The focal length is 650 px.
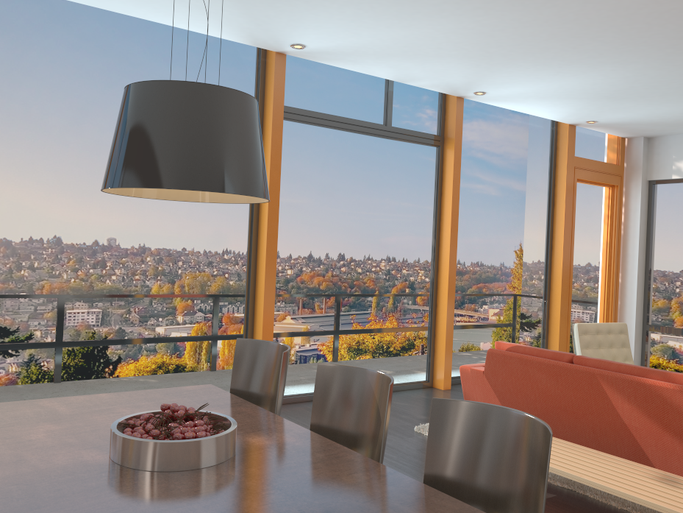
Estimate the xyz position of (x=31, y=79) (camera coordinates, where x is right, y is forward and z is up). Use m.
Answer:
(-2.26, 4.76, 1.28)

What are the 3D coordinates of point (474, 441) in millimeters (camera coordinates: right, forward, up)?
(430, 2109, -599)

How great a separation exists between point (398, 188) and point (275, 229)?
5.39 ft

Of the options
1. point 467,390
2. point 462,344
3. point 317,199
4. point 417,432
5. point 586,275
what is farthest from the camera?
point 586,275

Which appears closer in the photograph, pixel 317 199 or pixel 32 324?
pixel 32 324

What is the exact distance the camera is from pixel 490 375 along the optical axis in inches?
180

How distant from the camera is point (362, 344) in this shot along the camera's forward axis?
6579 millimetres

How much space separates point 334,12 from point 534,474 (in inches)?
146

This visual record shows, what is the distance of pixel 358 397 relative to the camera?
2.66m

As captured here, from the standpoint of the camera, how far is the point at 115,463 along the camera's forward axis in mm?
2152

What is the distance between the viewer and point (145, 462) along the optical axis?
209 cm

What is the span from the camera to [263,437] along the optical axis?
2.51m

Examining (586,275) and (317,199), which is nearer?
(317,199)

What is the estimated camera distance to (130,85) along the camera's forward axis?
6.93 feet

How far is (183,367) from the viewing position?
550 centimetres

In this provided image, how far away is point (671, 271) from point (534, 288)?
6.49 ft

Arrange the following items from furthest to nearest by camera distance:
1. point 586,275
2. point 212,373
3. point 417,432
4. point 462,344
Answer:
point 586,275
point 462,344
point 212,373
point 417,432

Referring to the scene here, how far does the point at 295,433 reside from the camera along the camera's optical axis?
2.59 metres

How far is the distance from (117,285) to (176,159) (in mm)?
3451

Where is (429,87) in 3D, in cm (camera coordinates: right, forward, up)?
(90, 663, 173)

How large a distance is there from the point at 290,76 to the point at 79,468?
180 inches

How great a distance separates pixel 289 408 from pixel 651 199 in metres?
5.83

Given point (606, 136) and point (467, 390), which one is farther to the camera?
point (606, 136)
